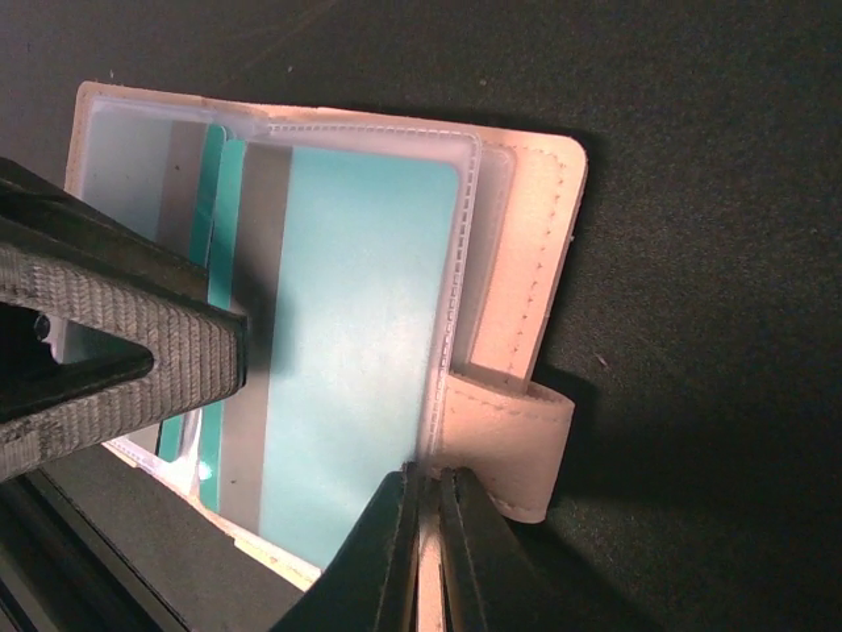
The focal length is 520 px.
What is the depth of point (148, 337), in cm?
9.1
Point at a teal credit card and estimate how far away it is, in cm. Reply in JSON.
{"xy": [332, 240], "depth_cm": 9.6}
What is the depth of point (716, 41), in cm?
7.7
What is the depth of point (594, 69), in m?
0.086
